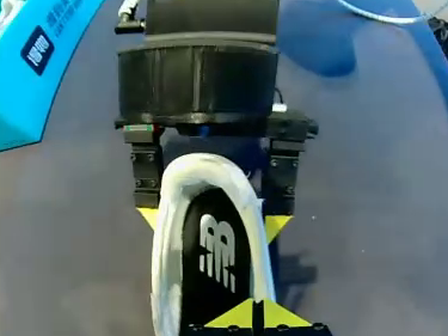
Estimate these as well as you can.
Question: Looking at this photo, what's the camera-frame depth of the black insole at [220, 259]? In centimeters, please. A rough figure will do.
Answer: 18 cm.

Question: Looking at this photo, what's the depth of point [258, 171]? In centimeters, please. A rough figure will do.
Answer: 25 cm.

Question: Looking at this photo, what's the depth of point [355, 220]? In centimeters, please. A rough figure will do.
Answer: 23 cm.

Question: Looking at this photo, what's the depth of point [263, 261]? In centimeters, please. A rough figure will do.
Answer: 13 cm.

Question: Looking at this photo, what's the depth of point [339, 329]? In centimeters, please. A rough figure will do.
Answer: 19 cm.

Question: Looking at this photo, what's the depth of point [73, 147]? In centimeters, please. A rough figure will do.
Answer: 27 cm.

